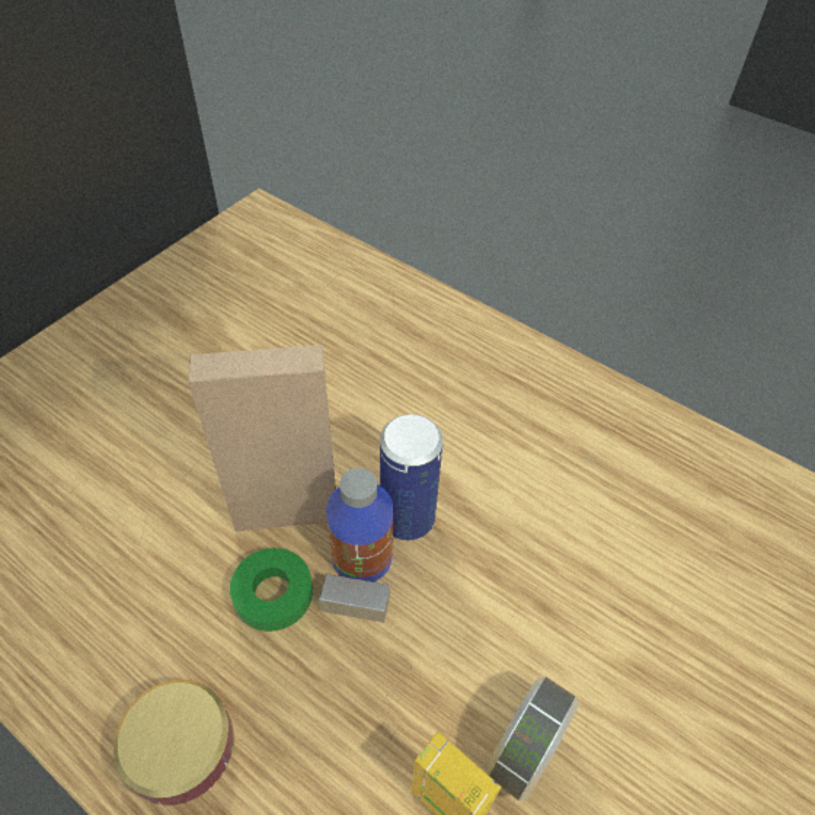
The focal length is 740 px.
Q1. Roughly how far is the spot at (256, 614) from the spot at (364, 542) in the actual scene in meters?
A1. 0.117

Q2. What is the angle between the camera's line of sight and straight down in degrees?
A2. 39

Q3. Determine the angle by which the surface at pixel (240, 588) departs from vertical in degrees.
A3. 90

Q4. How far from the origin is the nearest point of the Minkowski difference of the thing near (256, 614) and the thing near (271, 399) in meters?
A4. 0.031

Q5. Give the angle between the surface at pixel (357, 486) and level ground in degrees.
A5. 0

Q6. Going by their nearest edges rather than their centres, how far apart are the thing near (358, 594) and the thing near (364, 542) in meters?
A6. 0.006

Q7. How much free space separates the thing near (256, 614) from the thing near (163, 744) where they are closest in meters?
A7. 0.065

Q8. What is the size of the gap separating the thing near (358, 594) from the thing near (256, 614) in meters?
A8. 0.011

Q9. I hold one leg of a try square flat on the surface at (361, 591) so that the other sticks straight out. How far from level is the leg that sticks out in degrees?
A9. 90

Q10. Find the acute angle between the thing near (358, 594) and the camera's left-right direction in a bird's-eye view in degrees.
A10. 10

